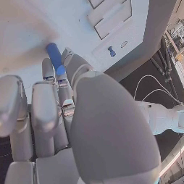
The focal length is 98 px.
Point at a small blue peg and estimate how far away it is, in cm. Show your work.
Pixel: (55, 57)
Opposite edges: (49, 43), (62, 73)
Span in pixels = sqrt((62 - 49)**2 + (73 - 43)**2) = 33 px
Real span ~ 4.2 cm
Depth = focal length * real span / span in pixels = 98 * 4.2 / 33 = 12.5 cm
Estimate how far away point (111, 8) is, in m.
0.121
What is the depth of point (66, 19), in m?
0.124
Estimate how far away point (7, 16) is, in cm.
7.7
